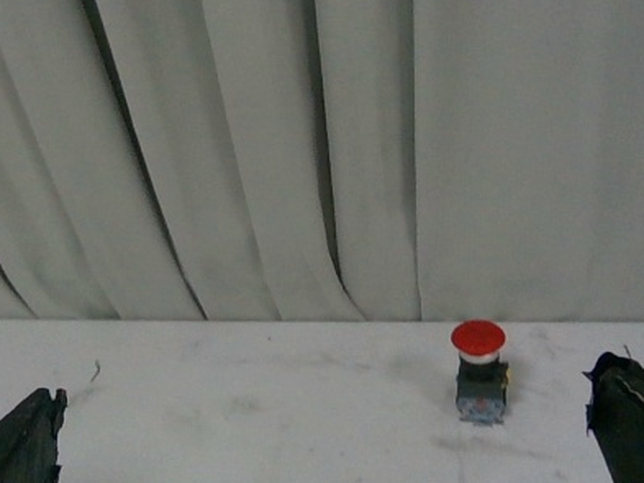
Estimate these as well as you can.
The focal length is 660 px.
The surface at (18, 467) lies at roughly 8.0 cm from the camera.
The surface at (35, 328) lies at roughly 73.3 cm from the camera.
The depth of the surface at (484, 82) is 48.1 cm.
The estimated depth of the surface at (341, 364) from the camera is 59.9 cm.
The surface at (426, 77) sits 48.2 cm from the camera.
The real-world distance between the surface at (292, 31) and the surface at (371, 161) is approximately 11.9 cm.
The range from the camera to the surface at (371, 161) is 53.0 cm.
